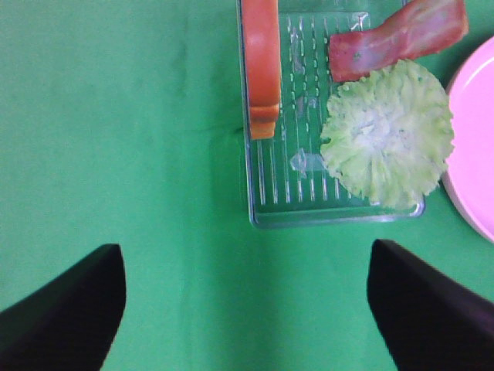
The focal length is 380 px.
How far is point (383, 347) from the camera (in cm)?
33.5
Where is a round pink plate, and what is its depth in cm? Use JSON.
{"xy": [468, 177], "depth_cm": 34.4}
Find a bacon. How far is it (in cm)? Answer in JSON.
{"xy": [424, 27], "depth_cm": 28.2}
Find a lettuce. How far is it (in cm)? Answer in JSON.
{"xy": [387, 134], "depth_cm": 31.9}
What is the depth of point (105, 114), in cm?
31.5
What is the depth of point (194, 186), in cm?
32.1
